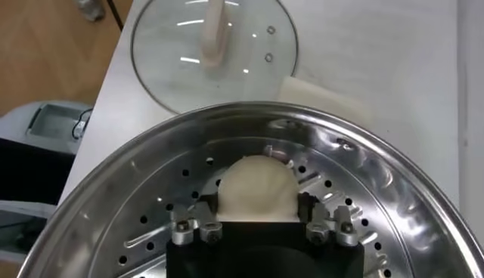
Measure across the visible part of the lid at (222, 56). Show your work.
True size ~ 28.2 cm
Opposite edges: (131, 56), (296, 56)
Size in pixels = 296 - 131 = 165 px
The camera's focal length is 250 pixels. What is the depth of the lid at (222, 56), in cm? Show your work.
Depth = focal length * true size / size in pixels = 250 * 28.2 / 165 = 42.7 cm
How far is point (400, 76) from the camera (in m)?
0.432
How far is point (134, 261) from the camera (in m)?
0.242
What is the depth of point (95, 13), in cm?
126.4
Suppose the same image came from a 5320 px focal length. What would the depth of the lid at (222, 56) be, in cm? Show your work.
Depth = focal length * true size / size in pixels = 5320 * 28.2 / 165 = 909.2 cm
